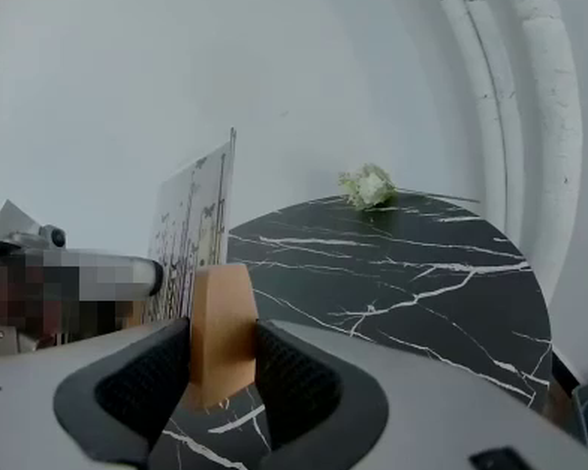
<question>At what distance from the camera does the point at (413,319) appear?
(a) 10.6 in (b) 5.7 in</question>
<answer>(a)</answer>
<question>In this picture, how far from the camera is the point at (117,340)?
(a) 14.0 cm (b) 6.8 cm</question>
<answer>(b)</answer>
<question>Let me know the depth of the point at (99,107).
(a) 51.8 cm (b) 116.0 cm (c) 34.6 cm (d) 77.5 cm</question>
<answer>(a)</answer>
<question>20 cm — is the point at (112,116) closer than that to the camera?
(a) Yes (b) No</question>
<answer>(b)</answer>
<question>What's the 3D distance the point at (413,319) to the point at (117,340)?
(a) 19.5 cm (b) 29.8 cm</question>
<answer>(b)</answer>
